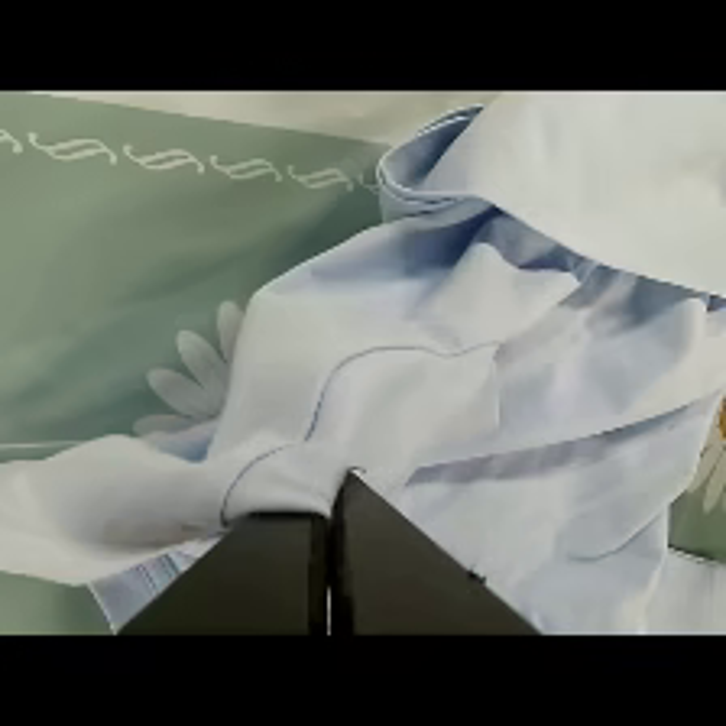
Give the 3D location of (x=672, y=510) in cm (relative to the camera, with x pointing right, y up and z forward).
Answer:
(19.5, -7.9, 45.4)

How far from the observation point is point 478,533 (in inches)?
15.50

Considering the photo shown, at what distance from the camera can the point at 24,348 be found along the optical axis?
293 millimetres

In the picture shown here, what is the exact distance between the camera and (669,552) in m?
0.456

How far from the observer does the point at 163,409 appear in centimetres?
31.8

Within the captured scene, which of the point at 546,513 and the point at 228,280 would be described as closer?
the point at 228,280

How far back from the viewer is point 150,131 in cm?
30.6

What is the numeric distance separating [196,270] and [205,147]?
50mm

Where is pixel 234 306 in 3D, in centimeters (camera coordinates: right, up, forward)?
(-4.3, 2.9, 32.8)

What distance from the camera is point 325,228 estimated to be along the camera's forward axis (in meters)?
0.343

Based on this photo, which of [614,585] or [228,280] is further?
[614,585]

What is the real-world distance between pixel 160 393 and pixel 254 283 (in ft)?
0.200

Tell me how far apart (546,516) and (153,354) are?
0.737 feet

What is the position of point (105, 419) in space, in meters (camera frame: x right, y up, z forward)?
(-0.092, -0.017, 0.308)

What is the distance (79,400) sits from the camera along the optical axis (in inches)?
11.95

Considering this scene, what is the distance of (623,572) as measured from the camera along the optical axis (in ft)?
1.393

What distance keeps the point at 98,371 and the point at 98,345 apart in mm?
10

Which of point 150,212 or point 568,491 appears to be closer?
point 150,212

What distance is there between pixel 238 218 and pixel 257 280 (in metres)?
0.027

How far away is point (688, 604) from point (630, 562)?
0.074m

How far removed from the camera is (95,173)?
298mm
